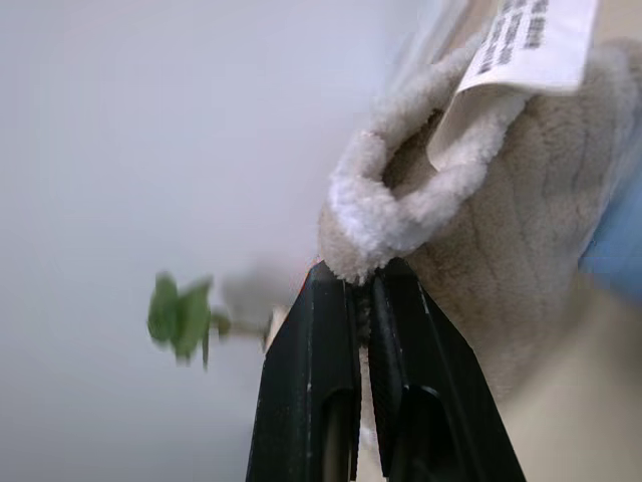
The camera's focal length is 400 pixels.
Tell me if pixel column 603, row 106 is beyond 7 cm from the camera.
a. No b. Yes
b.
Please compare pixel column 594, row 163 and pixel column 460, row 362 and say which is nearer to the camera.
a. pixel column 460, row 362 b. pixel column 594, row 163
a.
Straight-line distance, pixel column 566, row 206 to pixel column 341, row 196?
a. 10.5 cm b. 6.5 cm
b.
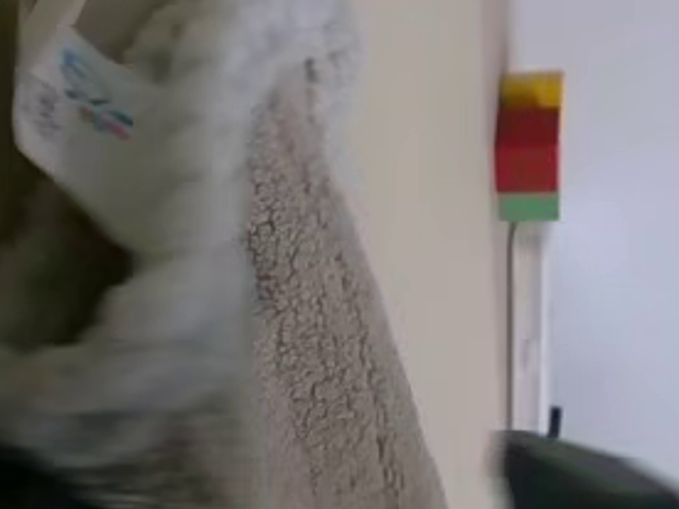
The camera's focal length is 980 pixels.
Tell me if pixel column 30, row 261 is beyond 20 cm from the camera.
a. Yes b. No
b.
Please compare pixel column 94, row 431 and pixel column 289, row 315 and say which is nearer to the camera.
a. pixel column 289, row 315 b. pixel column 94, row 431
b.
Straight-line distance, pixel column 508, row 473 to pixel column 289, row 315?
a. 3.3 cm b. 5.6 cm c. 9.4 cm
a.
